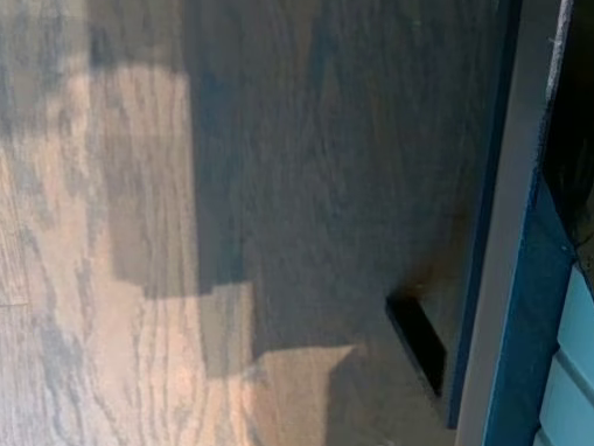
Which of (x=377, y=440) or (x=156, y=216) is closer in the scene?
(x=156, y=216)

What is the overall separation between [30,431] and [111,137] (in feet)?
0.740

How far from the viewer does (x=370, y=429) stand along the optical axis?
0.567 metres

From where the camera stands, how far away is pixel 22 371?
47.6 centimetres

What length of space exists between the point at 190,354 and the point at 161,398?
42mm

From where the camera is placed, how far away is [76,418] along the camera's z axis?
505 mm

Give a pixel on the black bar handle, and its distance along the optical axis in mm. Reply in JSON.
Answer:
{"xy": [418, 341], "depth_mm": 481}

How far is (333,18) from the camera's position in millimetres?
411

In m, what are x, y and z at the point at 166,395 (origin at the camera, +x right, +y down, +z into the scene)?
(-0.090, 0.116, 0.511)

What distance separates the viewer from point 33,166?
408mm

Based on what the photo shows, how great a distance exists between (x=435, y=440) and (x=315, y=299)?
166 millimetres

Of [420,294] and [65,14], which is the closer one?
[65,14]

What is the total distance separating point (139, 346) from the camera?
48.5 cm

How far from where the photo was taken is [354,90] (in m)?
0.431

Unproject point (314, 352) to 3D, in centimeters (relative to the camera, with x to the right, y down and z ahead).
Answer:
(0.9, 8.5, 51.8)

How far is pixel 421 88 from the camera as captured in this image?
0.437 meters

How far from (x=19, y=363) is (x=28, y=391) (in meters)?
0.024
